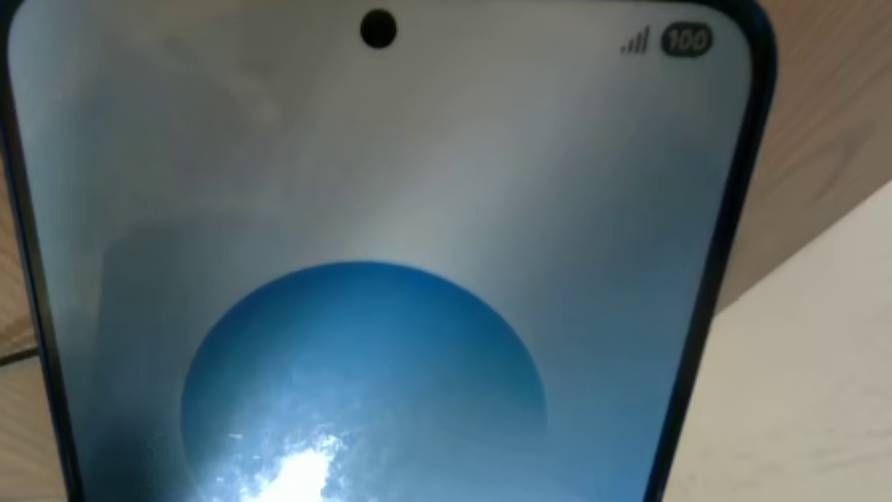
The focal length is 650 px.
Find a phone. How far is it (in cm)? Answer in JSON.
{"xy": [381, 192], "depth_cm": 6.8}
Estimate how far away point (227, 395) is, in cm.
7.8
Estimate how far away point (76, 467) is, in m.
0.083
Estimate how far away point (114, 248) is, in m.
0.072
